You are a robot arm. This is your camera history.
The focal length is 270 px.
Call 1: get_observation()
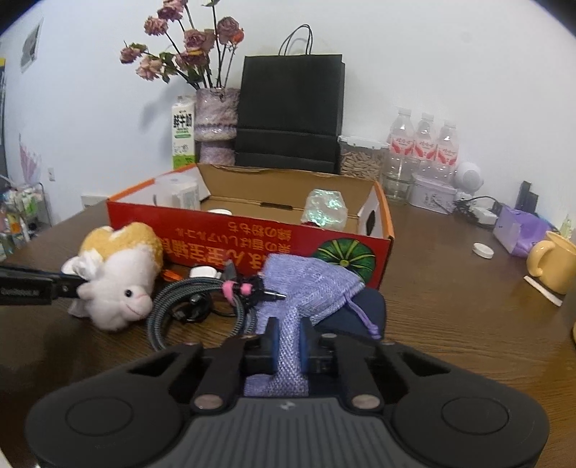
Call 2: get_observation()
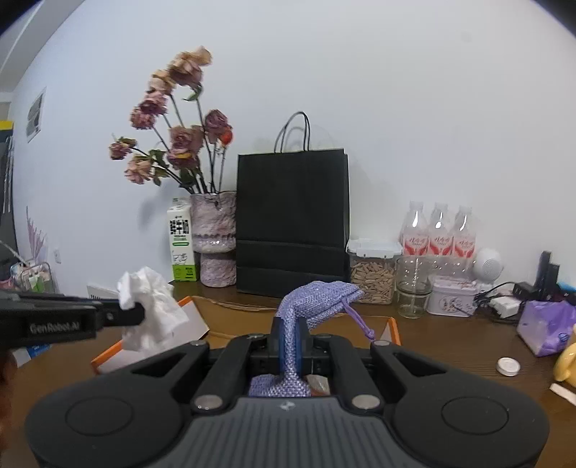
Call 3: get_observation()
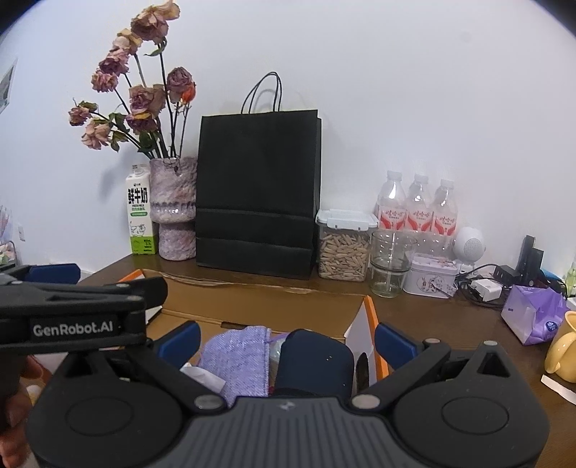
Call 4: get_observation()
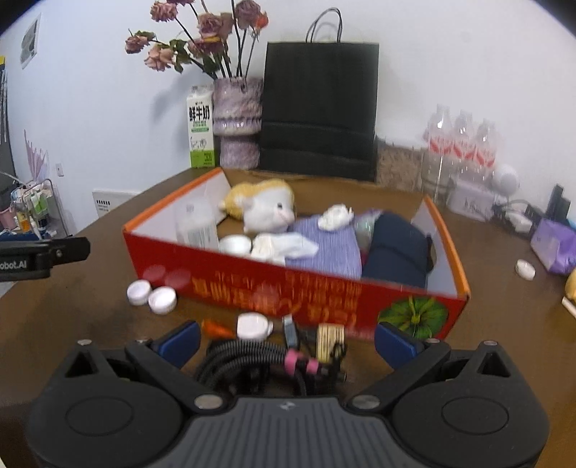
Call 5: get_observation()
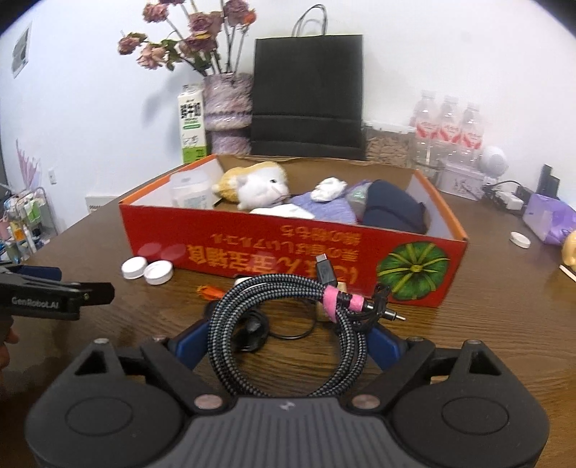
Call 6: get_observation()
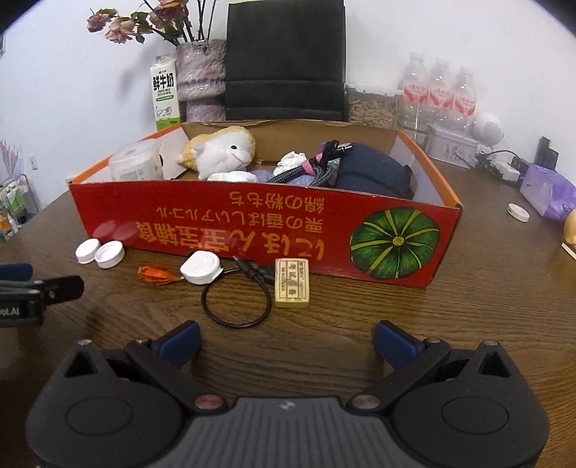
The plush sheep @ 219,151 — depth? 26.6 centimetres
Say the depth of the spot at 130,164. 18.4 centimetres
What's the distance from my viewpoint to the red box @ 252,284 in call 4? 22.0 centimetres
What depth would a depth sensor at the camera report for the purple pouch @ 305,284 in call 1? 19.3 centimetres
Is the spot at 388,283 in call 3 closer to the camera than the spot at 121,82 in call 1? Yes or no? Yes
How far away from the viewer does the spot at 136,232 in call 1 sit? 23.1 centimetres
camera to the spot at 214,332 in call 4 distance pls 22.1 centimetres
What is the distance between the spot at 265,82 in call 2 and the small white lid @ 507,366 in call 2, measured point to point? 81.6 centimetres
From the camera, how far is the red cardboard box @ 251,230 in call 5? 21.1 centimetres
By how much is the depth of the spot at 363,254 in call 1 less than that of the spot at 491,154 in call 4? 23.3 centimetres
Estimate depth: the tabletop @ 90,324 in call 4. 22.3 centimetres
